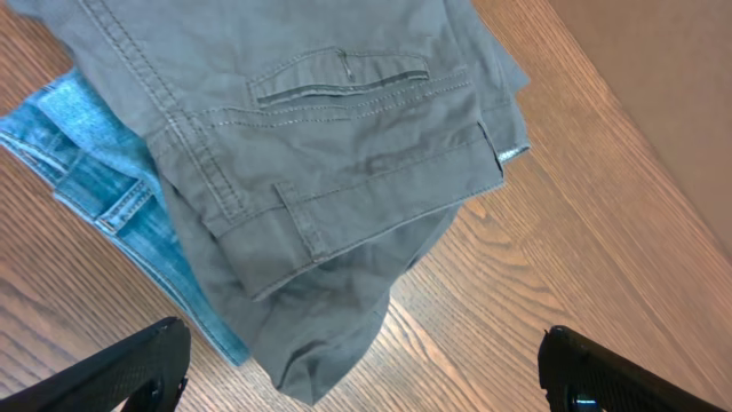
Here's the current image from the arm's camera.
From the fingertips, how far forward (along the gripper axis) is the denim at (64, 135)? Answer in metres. 0.136
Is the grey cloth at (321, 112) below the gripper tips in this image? no
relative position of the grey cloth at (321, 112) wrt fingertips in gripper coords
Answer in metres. left 0.027, up 0.025 and forward 0.153
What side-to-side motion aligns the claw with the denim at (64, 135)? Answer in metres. left 0.173
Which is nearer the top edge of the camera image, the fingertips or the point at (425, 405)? the fingertips
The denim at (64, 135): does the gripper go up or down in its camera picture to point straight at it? up
